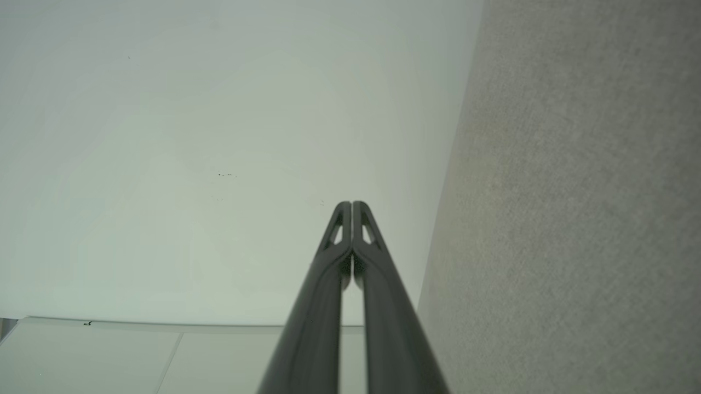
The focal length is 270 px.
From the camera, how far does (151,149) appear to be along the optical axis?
2.032 ft

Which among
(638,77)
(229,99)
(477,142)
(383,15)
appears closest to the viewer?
(638,77)

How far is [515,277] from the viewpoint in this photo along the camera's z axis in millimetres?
212

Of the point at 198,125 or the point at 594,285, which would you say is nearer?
the point at 594,285

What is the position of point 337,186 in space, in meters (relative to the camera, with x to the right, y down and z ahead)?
(-0.029, -0.020, 0.676)

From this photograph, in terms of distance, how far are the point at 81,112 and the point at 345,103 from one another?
0.59 m

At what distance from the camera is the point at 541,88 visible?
0.18 meters

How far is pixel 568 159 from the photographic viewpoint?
16.1 cm

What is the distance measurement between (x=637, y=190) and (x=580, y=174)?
0.03m

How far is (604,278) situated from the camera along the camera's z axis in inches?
5.41

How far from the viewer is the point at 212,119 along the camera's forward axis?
1.935ft

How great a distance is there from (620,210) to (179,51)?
26.99 inches

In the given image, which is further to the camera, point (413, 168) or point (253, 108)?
point (413, 168)

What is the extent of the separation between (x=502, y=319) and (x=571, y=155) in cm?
15.2

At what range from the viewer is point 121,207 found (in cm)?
69.8

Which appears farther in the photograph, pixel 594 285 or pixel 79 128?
pixel 79 128

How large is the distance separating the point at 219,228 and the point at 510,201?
71.7 cm

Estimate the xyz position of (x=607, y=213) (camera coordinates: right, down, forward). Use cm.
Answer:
(13.7, 1.0, 13.6)

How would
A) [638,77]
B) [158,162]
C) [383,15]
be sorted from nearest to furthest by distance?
[638,77]
[383,15]
[158,162]

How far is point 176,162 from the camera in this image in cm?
63.9

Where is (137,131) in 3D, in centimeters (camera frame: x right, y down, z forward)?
(-48.6, -14.7, 59.8)

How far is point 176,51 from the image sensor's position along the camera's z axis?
0.52 metres

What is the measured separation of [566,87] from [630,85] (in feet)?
0.14
